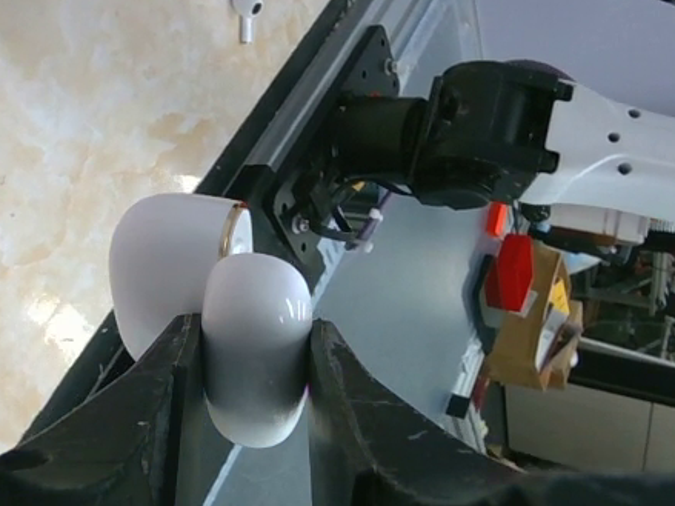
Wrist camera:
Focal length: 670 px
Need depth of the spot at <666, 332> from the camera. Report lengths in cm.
534.5 cm.

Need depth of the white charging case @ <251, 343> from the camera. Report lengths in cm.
12.6 cm.

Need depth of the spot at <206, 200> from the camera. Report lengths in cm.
14.8 cm.

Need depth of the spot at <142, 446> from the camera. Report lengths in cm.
7.7 cm.

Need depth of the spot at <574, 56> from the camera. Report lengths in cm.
73.3 cm.

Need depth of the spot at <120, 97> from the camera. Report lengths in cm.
31.4 cm.

